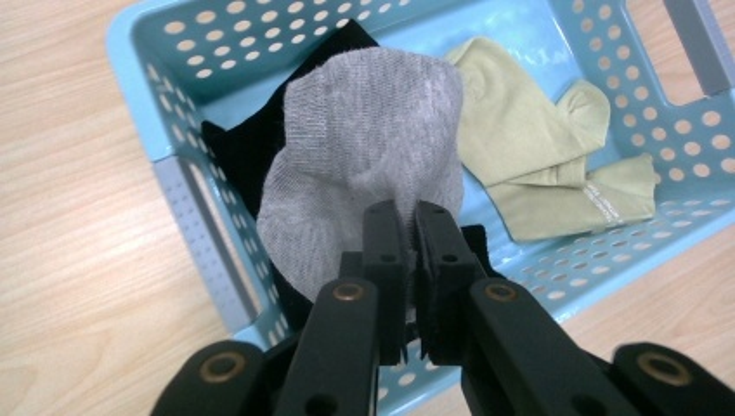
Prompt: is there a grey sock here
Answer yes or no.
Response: yes

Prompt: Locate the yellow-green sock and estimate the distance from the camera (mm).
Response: <538, 148>, 262 millimeters

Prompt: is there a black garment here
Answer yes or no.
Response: yes

